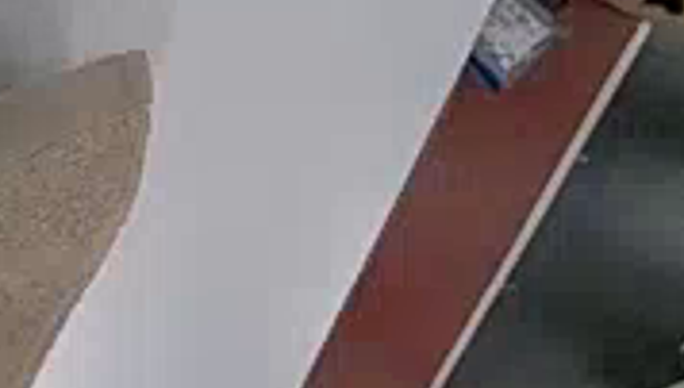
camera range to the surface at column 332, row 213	43.4 cm
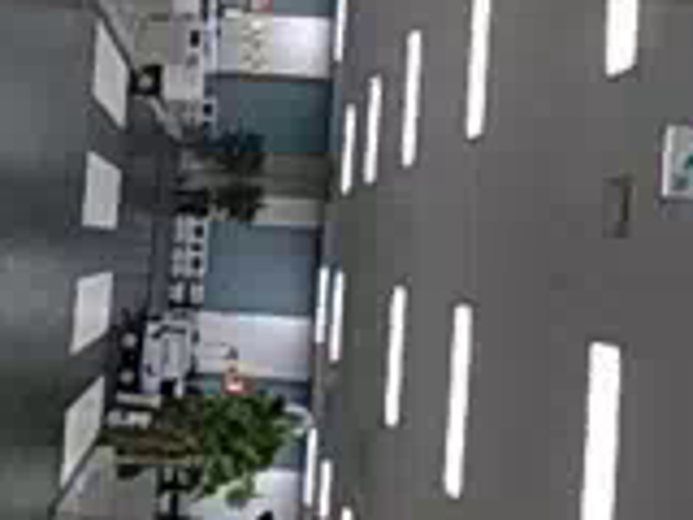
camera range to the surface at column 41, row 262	520.3 cm
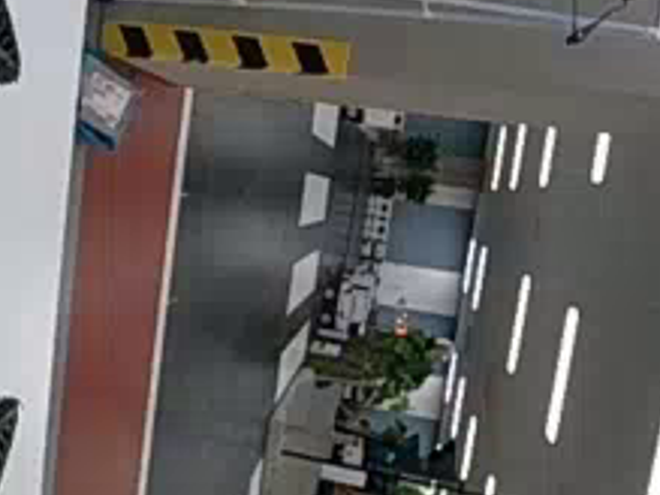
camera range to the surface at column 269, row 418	645.3 cm
